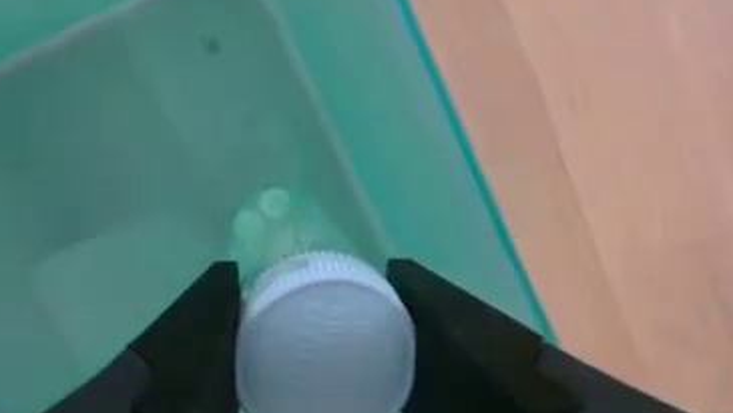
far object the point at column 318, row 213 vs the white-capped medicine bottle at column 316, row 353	The point at column 318, row 213.
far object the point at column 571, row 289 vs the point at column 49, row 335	The point at column 571, row 289.
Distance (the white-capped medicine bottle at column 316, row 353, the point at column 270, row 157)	3.6 in.
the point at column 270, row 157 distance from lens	6.6 in.
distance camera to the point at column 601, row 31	7.4 in.
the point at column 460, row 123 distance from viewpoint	7.1 in.
